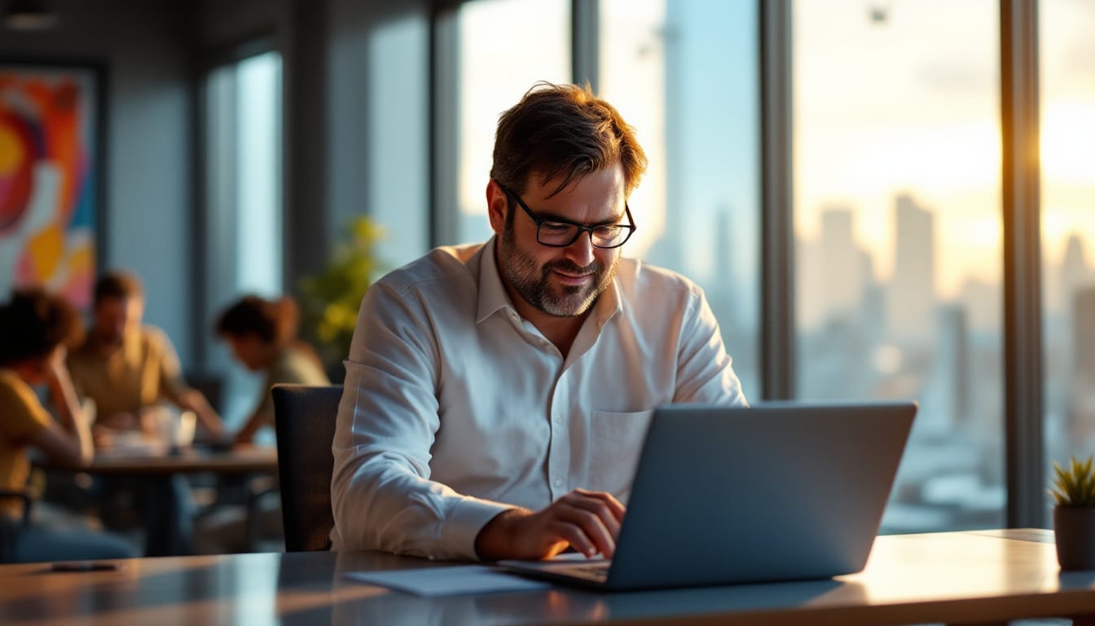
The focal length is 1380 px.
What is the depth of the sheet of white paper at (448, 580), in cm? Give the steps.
Edge pixels: (346, 575), (551, 585)
True size parallel to the image plane ~ 22.3 cm
Size in pixels = sqrt((551 - 346)**2 + (585 - 575)**2) = 205 px
Distance = focal length * true size / size in pixels = 1380 * 22.3 / 205 = 150.1 cm
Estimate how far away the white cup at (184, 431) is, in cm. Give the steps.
Edge pixels: (188, 410), (182, 447)
True size parallel to the image plane ~ 13.4 cm
Size in pixels = sqrt((188 - 182)**2 + (447 - 410)**2) = 37 px
Distance = focal length * true size / size in pixels = 1380 * 13.4 / 37 = 499.8 cm
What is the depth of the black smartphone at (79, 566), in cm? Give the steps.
Edge pixels: (49, 567), (117, 567)
True size parallel to the image plane ~ 8.0 cm
Size in pixels = 117 - 49 = 68 px
Distance = focal length * true size / size in pixels = 1380 * 8.0 / 68 = 162.4 cm
